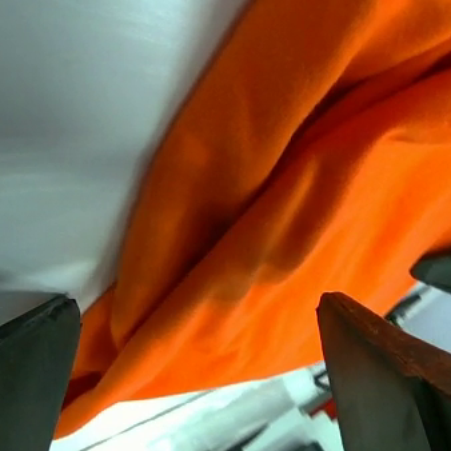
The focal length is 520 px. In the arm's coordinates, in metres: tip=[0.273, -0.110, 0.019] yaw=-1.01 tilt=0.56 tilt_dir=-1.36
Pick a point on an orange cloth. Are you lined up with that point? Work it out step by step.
Orange cloth: at (423, 66)
Spot straight below the gripper: (191, 296)
Error right in the image ≈ 0.057 m
Error up in the image ≈ 0.061 m
Image right, in the arm's axes = (cos(yaw), sin(yaw)) = (cos(-1.01), sin(-1.01)) = (0.532, -0.847)
Image up, in the arm's axes = (-sin(yaw), cos(yaw)) = (0.847, 0.532)
Move = error right · image right + error up · image up = 0.057 · (0.532, -0.847) + 0.061 · (0.847, 0.532) = (0.082, -0.016) m
Target = tip + move = (0.273, -0.110) + (0.082, -0.016) = (0.355, -0.126) m
Length of the move = √(0.082² + (-0.016)²) = 0.084 m
Lined up (within 0.02 m)? 0.084 ≥ 0.02, so no
